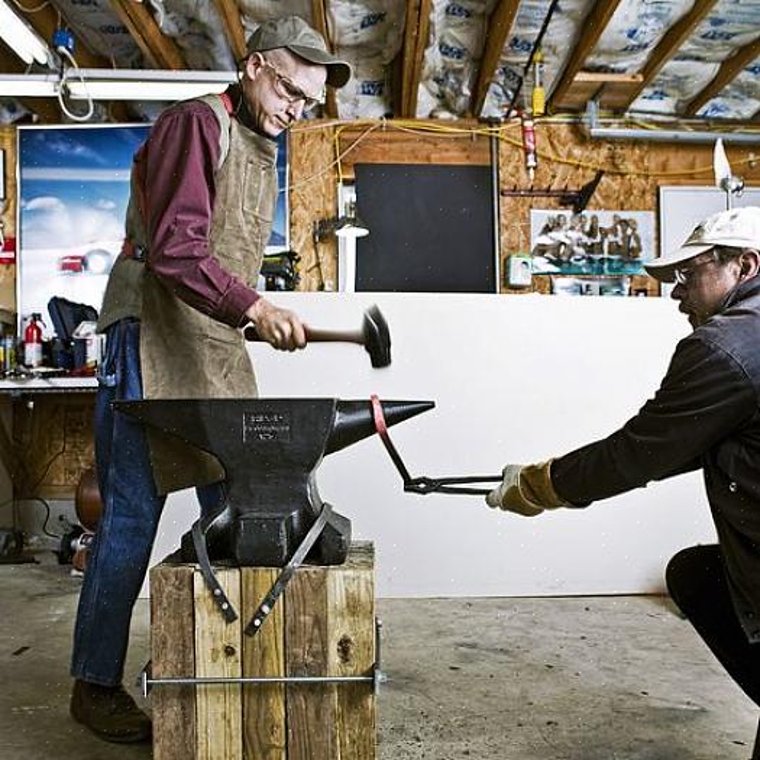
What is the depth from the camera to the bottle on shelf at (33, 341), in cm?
418.8
